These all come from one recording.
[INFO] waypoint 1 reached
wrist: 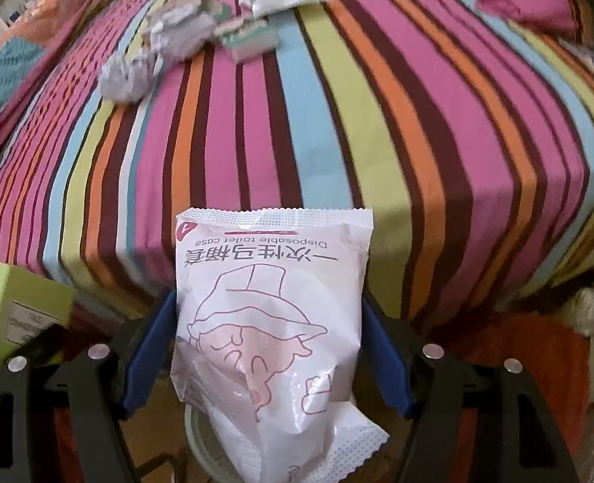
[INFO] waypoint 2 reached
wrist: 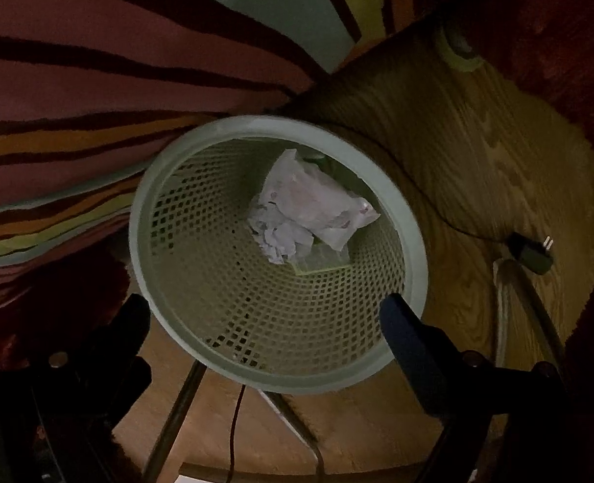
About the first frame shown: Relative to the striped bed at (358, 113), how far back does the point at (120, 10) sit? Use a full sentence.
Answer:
The depth of the point at (120, 10) exceeds that of the striped bed at (358, 113) by 30.3 cm.
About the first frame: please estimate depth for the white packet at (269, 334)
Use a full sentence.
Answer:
Seen from the camera, the white packet at (269, 334) lies at a depth of 8.0 cm.
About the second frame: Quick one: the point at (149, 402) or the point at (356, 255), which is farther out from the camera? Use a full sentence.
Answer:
Of the point at (356, 255) and the point at (149, 402), the one sitting further away is the point at (149, 402).
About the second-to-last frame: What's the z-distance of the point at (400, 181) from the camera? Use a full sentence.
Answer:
Seen from the camera, the point at (400, 181) lies at a depth of 18.3 cm.
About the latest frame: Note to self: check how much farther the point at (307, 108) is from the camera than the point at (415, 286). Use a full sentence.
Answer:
The point at (307, 108) sits deeper in the scene than the point at (415, 286), by 17.7 cm.
